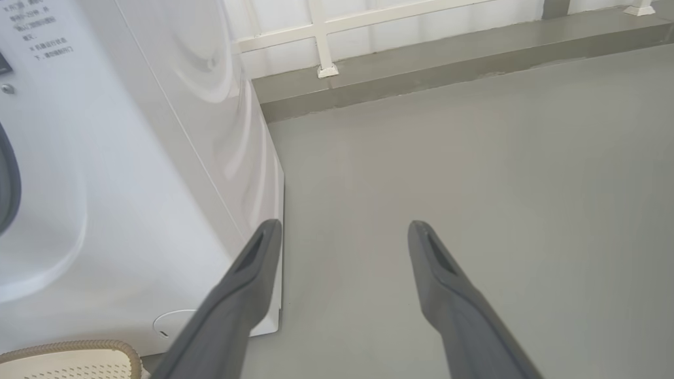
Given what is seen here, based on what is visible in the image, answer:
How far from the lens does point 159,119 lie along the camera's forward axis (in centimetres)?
28.1

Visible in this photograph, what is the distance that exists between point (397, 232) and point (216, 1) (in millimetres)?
521

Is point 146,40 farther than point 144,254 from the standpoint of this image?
No

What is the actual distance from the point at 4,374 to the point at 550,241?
2.843ft

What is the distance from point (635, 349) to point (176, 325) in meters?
0.624

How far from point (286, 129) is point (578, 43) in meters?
0.999

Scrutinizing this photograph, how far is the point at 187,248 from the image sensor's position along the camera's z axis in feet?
1.153

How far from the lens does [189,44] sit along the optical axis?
0.384 m

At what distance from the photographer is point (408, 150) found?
846mm

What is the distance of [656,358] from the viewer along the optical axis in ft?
1.269

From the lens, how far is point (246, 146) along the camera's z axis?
0.541 metres

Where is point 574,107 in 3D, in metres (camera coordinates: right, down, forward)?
(0.635, -0.221, 0.862)

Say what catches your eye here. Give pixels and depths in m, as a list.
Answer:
- round cover (168,323): 0.436 m
- basket (48,374): 0.426 m
- white railing (442,2): 1.075 m

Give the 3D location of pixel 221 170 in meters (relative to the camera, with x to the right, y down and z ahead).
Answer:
(-0.147, -0.024, 0.403)

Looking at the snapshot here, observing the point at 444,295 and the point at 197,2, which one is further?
the point at 197,2

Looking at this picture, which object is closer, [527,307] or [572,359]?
[572,359]

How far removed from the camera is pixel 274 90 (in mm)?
1148

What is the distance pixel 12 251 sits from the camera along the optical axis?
1.151ft
